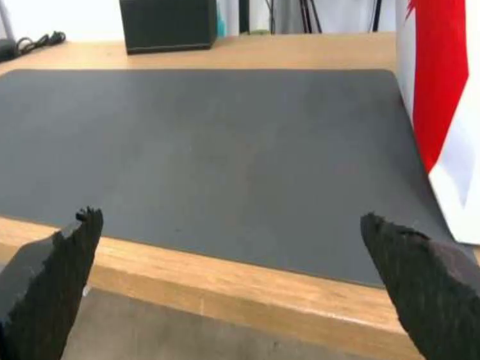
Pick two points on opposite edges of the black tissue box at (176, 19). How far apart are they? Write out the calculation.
Actual size ≈ 21.0 cm
Edges: (122, 22), (215, 17)
Size in pixels = √((215 − 122)² + (22 − 17)²) = 93 px
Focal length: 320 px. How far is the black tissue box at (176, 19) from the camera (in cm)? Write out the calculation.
Distance from the camera = focal length × actual size / size in pixels = 320 × 21.0 / 93 = 72.3 cm
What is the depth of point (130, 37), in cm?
72.2
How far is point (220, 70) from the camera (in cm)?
60.9
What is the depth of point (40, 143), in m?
0.45
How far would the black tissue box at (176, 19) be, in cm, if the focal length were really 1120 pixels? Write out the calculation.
Distance from the camera = focal length × actual size / size in pixels = 1120 × 21.0 / 93 = 252.9 cm
